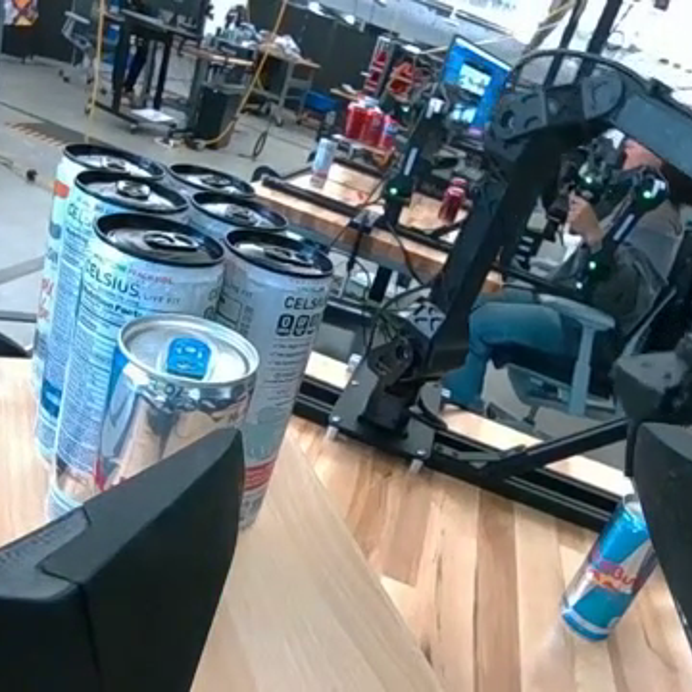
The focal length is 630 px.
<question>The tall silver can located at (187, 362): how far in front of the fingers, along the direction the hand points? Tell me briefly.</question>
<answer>Roughly 12.2cm ahead of the tips.</answer>
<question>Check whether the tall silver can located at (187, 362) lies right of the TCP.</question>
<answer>No</answer>
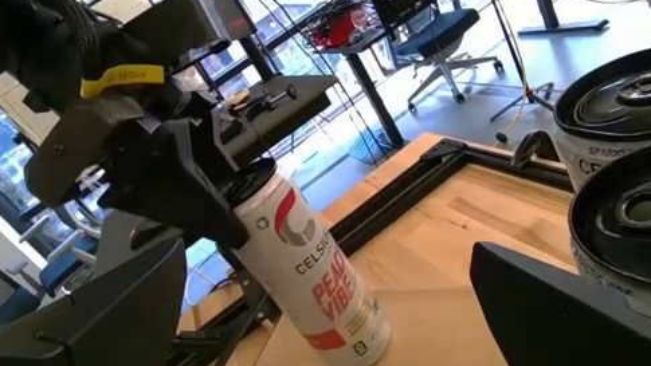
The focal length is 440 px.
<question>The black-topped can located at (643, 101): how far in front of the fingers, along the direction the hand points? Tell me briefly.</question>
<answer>Roughly 4.2cm ahead of the tips.</answer>
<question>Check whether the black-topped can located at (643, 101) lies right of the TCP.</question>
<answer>Yes</answer>
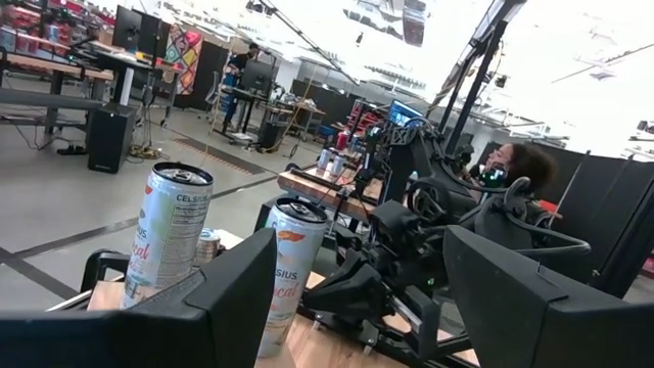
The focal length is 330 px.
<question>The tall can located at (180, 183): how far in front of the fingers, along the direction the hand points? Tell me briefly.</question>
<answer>Roughly 17.2cm ahead of the tips.</answer>
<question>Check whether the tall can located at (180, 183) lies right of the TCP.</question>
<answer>No</answer>
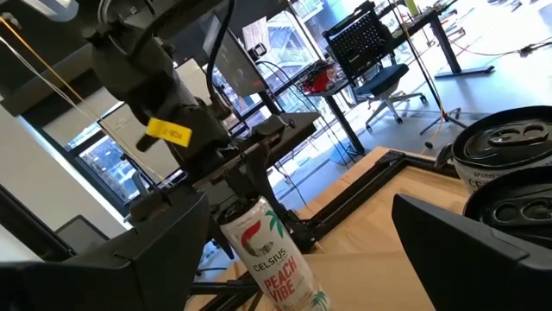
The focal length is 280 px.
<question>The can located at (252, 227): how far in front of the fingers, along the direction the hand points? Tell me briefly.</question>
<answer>Roughly 13.6cm ahead of the tips.</answer>
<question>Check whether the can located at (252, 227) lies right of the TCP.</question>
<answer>No</answer>
